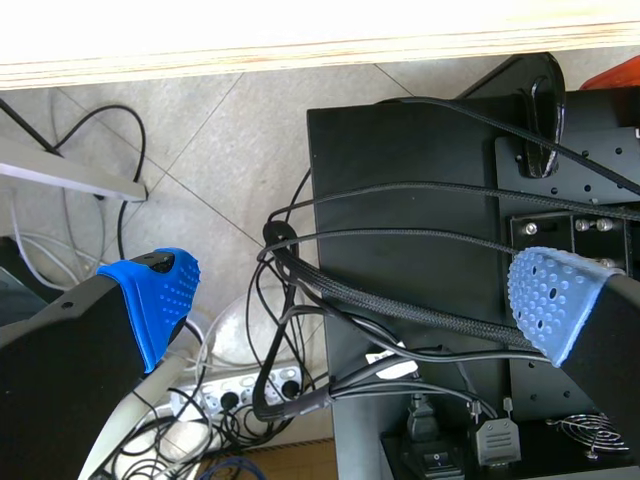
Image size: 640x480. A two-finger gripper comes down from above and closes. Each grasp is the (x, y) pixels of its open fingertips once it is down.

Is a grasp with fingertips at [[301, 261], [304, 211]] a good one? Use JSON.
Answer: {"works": false, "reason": "off_balance"}

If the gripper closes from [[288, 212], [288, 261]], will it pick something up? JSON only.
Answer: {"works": false, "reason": "misses"}

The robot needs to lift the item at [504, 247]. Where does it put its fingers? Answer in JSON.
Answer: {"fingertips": [[403, 202], [418, 261]]}

